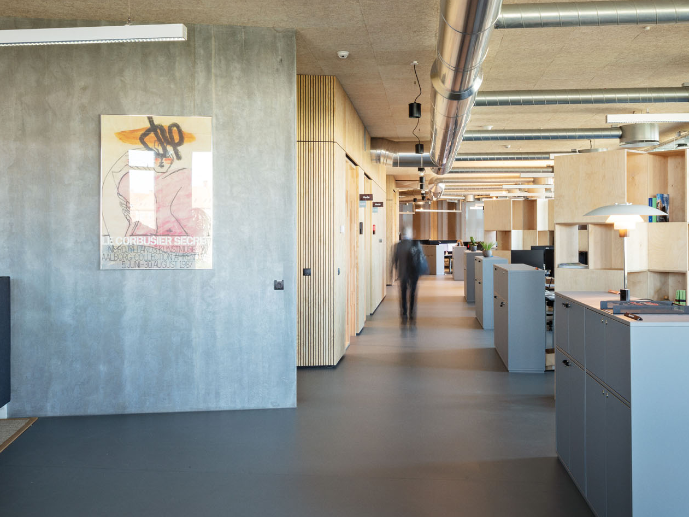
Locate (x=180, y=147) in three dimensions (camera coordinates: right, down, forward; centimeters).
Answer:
(-155, -105, 611)

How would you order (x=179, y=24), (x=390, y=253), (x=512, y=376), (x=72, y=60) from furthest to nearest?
(x=390, y=253) > (x=512, y=376) > (x=72, y=60) > (x=179, y=24)

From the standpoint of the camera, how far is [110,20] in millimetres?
5969

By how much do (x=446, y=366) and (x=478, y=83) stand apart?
380 cm

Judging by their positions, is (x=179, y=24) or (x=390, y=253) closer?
(x=179, y=24)

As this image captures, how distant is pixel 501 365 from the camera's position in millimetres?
8371

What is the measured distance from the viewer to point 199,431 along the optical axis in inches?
221

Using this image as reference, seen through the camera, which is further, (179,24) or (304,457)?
(304,457)

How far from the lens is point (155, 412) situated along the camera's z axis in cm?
620

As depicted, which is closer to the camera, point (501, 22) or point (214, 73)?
point (501, 22)

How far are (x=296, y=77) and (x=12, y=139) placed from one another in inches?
116

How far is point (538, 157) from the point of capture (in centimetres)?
1636

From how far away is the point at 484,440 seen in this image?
530 cm

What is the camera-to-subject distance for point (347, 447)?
17.0ft

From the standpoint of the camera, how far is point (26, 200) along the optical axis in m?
6.05

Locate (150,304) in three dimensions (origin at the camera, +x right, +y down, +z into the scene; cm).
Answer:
(-182, 43, 615)

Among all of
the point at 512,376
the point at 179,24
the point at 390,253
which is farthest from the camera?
the point at 390,253

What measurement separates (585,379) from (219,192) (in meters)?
3.73

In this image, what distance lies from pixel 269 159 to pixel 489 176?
15.6 meters

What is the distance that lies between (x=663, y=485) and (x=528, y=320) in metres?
4.92

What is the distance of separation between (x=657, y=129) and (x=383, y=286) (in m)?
8.33

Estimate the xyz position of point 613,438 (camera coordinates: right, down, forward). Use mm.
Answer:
(1455, 967, 3485)

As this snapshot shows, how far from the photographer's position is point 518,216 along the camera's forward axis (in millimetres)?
15254
